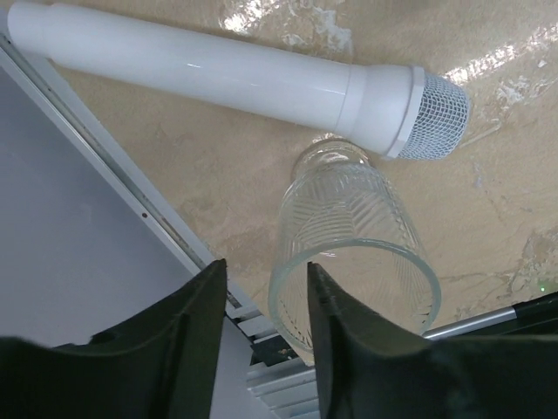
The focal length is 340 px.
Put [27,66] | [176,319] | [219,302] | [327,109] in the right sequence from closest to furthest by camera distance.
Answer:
[176,319] → [219,302] → [327,109] → [27,66]

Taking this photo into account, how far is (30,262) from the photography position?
206 millimetres

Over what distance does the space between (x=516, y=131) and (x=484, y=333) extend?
0.595 feet

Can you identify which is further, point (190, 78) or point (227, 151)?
point (227, 151)

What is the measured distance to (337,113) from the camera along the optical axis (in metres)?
0.17

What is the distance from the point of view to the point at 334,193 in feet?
0.52

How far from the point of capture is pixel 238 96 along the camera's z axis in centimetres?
17.2

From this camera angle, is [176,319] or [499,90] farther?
[499,90]

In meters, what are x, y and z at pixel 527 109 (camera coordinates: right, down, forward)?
(0.143, -0.060, 0.198)

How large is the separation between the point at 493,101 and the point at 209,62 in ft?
0.53

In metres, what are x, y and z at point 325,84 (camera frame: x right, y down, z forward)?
(0.020, -0.061, 0.163)

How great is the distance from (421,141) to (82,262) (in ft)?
0.76

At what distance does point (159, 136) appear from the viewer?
220 millimetres

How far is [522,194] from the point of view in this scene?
0.746ft

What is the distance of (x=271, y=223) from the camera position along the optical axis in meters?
0.25

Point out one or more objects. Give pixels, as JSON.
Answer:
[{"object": "ribbed clear glass", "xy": [349, 253]}]

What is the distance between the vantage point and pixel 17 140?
0.23 metres

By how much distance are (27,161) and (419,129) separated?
0.25 meters
